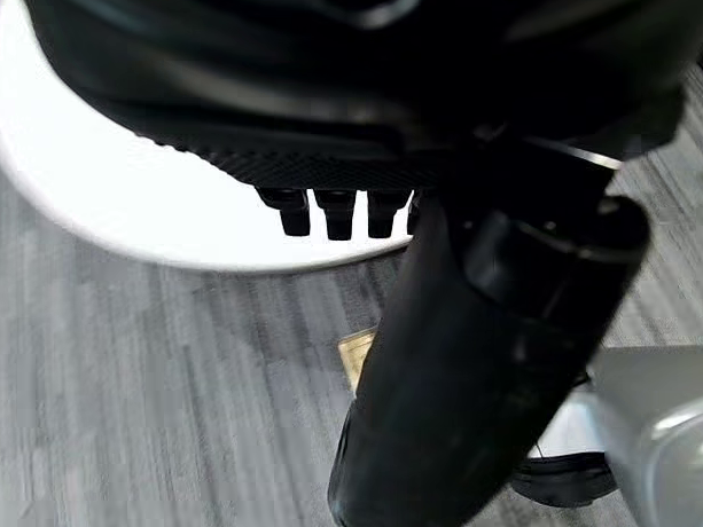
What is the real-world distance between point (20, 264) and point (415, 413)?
3.575 ft

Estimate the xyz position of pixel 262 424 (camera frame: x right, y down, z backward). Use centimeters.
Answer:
(-16.3, 29.6, -63.3)

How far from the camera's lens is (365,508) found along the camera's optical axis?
3.27 inches

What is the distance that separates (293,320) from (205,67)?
65.8 cm

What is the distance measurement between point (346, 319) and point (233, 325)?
0.752 ft

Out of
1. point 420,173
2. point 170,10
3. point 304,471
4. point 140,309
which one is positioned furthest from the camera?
point 140,309

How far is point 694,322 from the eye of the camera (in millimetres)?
600

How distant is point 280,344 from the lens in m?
0.674

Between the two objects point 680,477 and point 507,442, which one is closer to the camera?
point 507,442

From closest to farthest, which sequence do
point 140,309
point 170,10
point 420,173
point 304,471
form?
1. point 170,10
2. point 420,173
3. point 304,471
4. point 140,309

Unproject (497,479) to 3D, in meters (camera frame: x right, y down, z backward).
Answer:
(0.028, 0.042, -0.065)

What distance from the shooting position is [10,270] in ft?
2.704

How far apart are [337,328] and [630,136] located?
63.2cm

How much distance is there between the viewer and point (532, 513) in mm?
555

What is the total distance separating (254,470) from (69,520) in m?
0.363

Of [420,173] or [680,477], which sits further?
[680,477]

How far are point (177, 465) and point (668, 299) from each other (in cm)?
95.5

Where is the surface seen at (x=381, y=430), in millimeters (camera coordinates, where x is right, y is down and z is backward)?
(6, 33, -67)

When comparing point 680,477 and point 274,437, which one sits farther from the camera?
point 274,437

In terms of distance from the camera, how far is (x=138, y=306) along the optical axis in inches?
29.21

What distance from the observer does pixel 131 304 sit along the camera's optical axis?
0.746m

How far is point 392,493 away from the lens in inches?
2.97

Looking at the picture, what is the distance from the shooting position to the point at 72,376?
71.7cm
